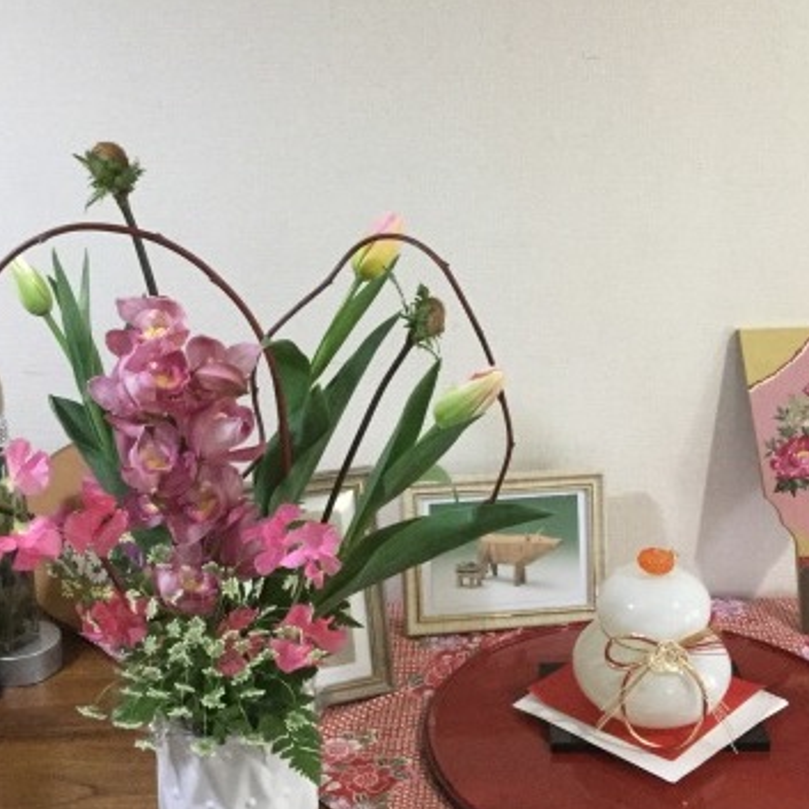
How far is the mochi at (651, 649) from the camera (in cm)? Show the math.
Edges: (651, 547), (651, 730)
Real span ≈ 13.8 cm
Span in the image = 730 - 547 = 183 px
Focal length ≈ 1310 px
Distance from the camera = focal length * real span / span in the image = 1310 * 13.8 / 183 = 98.8 cm
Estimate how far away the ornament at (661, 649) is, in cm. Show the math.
Edges: (651, 547), (651, 730)
Real span ≈ 13.8 cm
Span in the image = 730 - 547 = 183 px
Distance from the camera = focal length * real span / span in the image = 1310 * 13.8 / 183 = 98.8 cm
